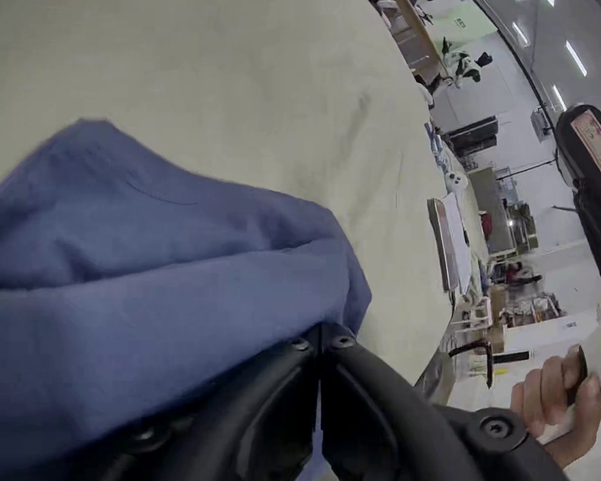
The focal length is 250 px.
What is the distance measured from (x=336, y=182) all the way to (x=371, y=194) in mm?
54

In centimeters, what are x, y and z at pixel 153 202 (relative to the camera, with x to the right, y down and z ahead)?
(-5.4, -1.2, 8.2)

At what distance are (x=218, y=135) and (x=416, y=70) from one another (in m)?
2.489

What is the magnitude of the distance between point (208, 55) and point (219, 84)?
22 millimetres

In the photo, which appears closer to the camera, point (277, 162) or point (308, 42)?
point (277, 162)

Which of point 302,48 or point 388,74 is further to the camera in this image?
point 388,74

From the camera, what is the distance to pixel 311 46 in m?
0.208

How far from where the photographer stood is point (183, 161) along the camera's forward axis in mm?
99

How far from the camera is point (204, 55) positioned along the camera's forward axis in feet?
0.378

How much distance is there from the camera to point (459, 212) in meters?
0.565

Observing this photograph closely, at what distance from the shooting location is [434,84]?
314.8 centimetres

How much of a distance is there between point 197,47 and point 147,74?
0.137 ft

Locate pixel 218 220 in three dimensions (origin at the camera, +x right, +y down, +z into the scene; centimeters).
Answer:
(-3.4, -0.8, 10.0)

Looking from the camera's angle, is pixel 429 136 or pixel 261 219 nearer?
pixel 261 219

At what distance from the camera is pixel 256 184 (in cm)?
12.7

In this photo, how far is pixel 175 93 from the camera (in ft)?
0.333

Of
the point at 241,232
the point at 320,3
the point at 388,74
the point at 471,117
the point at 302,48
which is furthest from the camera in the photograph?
the point at 471,117

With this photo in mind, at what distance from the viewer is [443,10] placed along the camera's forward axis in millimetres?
2894

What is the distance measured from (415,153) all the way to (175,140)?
41.8cm

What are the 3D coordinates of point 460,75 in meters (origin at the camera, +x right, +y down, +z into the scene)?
(2.303, -2.309, 2.605)

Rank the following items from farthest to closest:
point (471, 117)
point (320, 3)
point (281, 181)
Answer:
1. point (471, 117)
2. point (320, 3)
3. point (281, 181)

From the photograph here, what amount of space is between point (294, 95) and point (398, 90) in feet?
1.288

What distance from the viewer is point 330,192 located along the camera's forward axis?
0.185m
